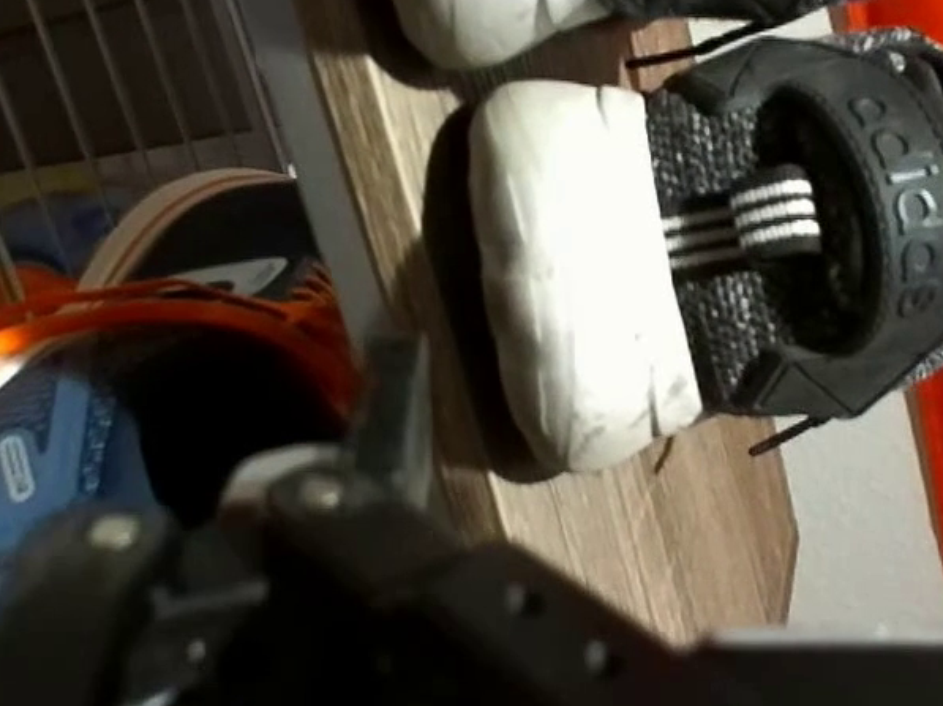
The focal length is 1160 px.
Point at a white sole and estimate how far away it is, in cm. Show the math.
Location: (561, 182)
Endpoints: (540, 80), (615, 463)
Apparent span = sqrt((615 - 540)^2 + (463 - 80)^2) = 390 px
Physical span ≈ 7.8 cm
Distance from the camera = focal length * physical span / apparent span = 1160 * 7.8 / 390 = 23.2 cm
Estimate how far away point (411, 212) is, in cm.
23.0
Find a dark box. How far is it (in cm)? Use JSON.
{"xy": [188, 100], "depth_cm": 85.6}
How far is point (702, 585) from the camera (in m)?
0.384
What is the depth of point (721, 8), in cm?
22.0
